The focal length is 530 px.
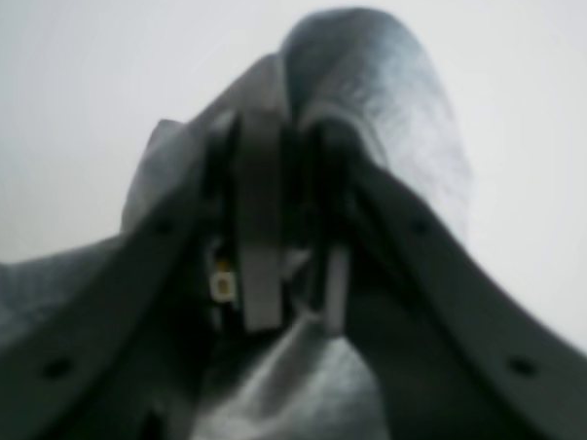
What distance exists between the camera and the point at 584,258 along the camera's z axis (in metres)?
0.518

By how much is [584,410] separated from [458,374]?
0.045 feet

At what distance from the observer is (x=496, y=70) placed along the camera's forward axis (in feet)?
1.413

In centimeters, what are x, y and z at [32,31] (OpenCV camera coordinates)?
(-19.0, -13.7, 37.6)

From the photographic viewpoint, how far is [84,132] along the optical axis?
0.410 m

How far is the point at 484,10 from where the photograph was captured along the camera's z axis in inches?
15.98

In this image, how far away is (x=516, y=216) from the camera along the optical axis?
498 millimetres

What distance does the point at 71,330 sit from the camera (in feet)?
0.218

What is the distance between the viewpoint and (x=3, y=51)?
0.379 meters

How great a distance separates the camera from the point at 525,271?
1.724 feet

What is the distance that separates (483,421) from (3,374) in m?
0.053

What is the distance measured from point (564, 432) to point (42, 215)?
446 mm

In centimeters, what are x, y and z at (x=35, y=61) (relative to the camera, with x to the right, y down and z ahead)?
(-19.0, -11.7, 38.2)

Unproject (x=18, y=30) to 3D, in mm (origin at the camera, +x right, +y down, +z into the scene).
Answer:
(-200, -137, 375)

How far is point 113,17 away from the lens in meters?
0.378
